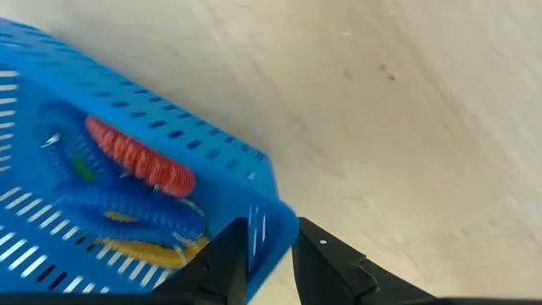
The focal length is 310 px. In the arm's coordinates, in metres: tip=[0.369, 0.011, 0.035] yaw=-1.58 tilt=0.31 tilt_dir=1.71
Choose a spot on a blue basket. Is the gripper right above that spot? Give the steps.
Blue basket: at (40, 69)
Going straight down, the gripper lands at: (268, 231)
Offset right in the image ~ -0.064 m
Offset up in the image ~ 0.054 m
Image right, in the arm's axes = (cos(yaw), sin(yaw)) = (cos(-1.58), sin(-1.58)) = (-0.009, -1.000)
Image up, in the arm's axes = (-sin(yaw), cos(yaw)) = (1.000, -0.009)
Move = offset right * image right + offset up * image up = -0.064 * (-0.009, -1.000) + 0.054 * (1.000, -0.009) = (0.055, 0.064) m
Goal = tip + move = (0.369, 0.011) + (0.055, 0.064) = (0.424, 0.075) m
Distance to move = sqrt(0.055**2 + 0.064**2) = 0.084 m
Lined up (within 0.02 m)? 0.084 >= 0.02, so no
